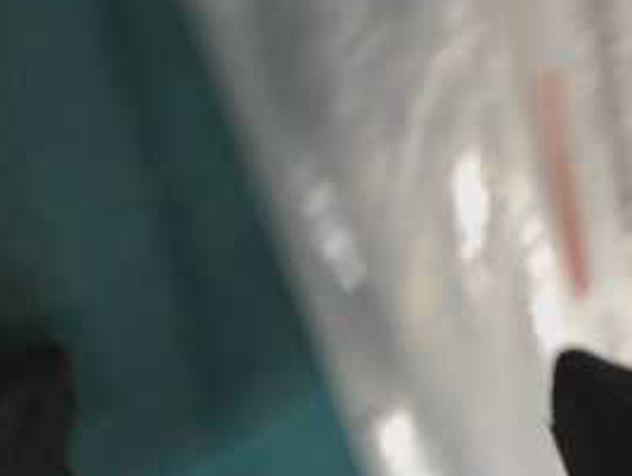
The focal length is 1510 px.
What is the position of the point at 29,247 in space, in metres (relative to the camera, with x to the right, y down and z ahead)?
(-0.029, 0.001, 0.153)

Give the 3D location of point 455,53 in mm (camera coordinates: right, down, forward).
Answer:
(17, -23, 187)

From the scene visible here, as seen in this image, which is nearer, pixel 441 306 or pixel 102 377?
pixel 102 377

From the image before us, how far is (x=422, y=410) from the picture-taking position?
0.626 feet

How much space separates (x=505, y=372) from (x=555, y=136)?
0.106 feet

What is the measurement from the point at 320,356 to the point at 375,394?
0.01 m

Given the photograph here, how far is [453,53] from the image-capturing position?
0.19 meters

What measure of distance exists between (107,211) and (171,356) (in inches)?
0.72

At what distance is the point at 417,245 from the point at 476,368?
0.067ft

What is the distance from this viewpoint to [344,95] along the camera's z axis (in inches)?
6.95

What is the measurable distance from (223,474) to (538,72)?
6.8cm

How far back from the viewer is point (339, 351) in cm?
18.1

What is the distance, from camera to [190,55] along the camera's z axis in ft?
0.53

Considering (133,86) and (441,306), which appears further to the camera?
(441,306)

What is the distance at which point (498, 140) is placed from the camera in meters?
0.19

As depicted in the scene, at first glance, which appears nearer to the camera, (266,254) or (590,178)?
(266,254)

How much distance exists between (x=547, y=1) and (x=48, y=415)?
0.09 m

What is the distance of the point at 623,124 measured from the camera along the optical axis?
0.685 feet

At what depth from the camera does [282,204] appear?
17.3cm

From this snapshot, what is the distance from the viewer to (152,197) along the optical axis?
0.16 m

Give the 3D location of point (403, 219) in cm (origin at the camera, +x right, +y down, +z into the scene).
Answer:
(1.1, -0.2, 18.5)
